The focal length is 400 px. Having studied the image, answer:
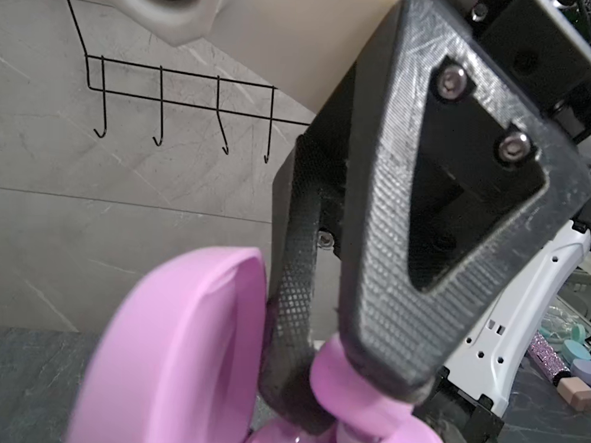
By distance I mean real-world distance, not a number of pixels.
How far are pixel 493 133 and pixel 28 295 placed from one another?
0.770 meters

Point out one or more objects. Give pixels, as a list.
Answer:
- lilac earbud (350,391)

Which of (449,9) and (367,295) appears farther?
(449,9)

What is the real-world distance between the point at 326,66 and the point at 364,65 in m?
0.034

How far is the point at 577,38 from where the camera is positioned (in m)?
0.094

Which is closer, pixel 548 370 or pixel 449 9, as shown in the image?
pixel 449 9

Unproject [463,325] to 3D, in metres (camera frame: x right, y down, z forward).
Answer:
(0.031, 0.018, 0.068)

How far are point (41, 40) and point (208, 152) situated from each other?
9.52 inches

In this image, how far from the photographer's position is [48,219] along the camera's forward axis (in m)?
0.654

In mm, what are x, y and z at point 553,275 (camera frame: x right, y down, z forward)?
(259, 50, 364)

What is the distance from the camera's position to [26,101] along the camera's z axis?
0.601 m

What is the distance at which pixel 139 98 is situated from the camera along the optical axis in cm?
59.5

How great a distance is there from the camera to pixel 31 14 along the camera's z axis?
565 millimetres

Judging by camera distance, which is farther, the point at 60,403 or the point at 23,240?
the point at 23,240

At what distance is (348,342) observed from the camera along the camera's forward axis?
6.0 cm

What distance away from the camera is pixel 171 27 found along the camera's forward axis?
11.5cm

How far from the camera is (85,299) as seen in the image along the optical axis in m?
0.695
